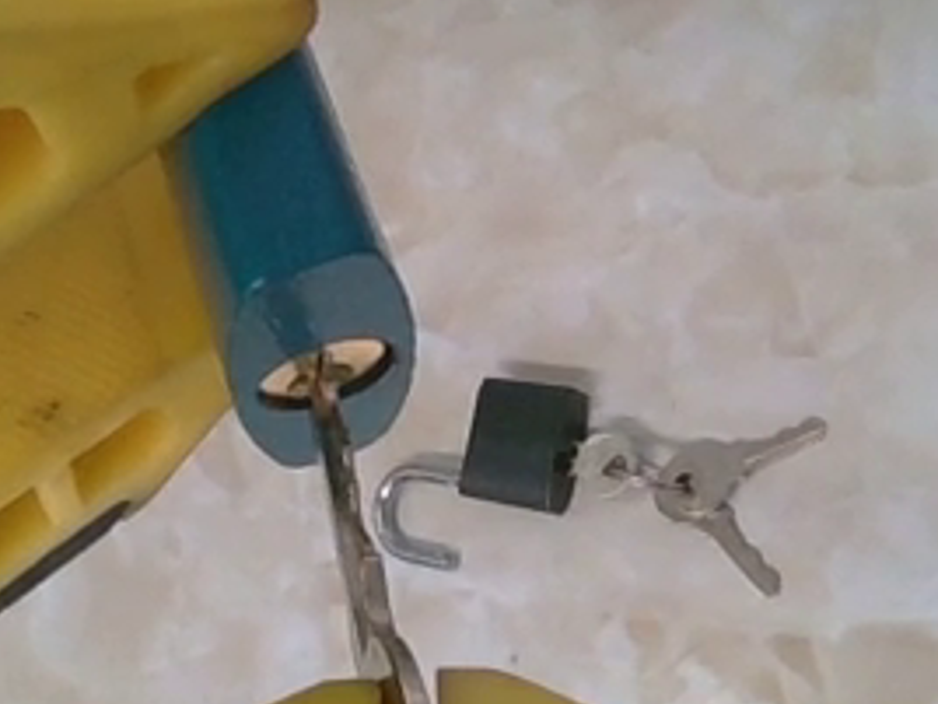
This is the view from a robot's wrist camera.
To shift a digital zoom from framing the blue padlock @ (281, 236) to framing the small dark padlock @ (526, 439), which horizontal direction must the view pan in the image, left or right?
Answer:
right
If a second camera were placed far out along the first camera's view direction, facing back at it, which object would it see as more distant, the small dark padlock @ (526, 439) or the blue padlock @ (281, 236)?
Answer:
the blue padlock
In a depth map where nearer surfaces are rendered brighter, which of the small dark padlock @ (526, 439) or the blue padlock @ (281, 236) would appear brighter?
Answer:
the blue padlock
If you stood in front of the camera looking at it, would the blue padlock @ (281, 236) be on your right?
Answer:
yes
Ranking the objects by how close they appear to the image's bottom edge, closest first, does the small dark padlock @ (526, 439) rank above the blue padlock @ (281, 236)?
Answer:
yes
